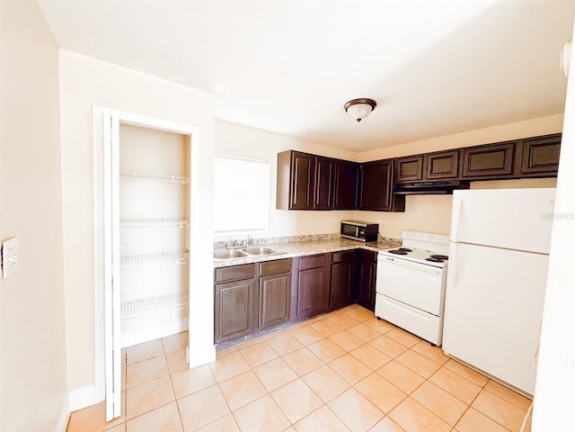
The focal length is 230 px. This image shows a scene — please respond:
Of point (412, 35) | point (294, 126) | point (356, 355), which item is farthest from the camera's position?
point (294, 126)

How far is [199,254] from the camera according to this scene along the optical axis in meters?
2.04

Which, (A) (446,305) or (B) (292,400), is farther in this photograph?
(A) (446,305)

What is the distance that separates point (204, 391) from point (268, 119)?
2.61 m

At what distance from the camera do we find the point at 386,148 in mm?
3668

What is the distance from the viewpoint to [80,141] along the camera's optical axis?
156 centimetres

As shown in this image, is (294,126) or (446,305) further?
(294,126)

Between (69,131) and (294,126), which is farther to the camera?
(294,126)

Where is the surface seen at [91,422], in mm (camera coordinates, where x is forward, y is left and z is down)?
(1534, 1289, 1354)

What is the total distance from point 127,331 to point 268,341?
1407 mm

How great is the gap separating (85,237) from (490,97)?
328 cm

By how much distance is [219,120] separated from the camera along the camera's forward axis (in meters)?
2.72

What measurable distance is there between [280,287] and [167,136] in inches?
77.2

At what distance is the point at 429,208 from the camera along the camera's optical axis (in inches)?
124

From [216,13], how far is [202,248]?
1.62 metres

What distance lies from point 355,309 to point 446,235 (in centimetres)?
152

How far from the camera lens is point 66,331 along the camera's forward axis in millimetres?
1583

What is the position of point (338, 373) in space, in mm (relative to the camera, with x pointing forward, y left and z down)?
(2025, -440, 1367)

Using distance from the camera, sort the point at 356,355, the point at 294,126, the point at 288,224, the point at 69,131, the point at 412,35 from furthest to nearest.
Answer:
the point at 288,224
the point at 294,126
the point at 356,355
the point at 69,131
the point at 412,35

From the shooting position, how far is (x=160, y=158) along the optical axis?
2299mm

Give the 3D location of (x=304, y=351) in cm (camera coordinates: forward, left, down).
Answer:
(233, -17, 135)

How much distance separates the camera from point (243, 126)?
2.91 m

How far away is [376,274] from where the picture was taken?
9.95ft
